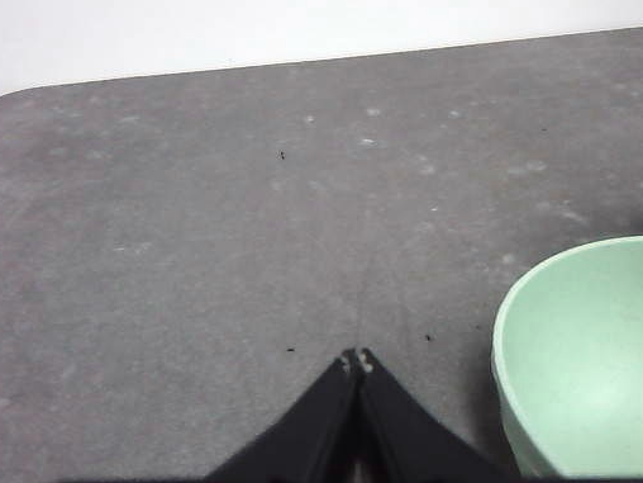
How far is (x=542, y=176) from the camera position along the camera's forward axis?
0.444 m

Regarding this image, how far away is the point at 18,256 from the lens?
1.365ft

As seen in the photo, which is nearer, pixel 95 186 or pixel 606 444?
pixel 606 444

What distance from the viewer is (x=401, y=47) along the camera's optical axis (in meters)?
0.761

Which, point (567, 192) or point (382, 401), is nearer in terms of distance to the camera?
point (382, 401)

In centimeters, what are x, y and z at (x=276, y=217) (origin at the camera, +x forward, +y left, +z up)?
(43.1, 3.3, 1.8)

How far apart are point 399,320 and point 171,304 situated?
13.9 centimetres

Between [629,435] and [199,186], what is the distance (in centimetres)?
36.4

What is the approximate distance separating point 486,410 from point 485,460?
19.6cm

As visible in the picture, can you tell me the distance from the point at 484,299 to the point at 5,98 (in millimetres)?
655

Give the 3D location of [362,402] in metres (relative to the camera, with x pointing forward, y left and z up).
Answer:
(0.106, -0.008, -0.030)

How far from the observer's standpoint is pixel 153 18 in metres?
0.715

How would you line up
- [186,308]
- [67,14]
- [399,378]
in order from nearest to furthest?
[399,378] → [186,308] → [67,14]

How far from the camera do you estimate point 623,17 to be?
2.492 ft

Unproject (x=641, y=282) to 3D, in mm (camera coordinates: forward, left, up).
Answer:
(238, -136, -17)

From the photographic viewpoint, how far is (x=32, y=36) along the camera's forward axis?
0.714 metres

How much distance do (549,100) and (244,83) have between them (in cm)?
35.3

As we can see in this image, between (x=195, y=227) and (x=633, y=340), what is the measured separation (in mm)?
298

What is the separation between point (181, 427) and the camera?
27.6cm

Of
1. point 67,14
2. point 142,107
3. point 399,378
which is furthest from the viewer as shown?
point 67,14

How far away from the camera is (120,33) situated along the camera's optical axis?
28.39 inches

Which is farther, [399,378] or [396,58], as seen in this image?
[396,58]

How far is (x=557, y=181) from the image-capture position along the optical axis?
17.16 inches
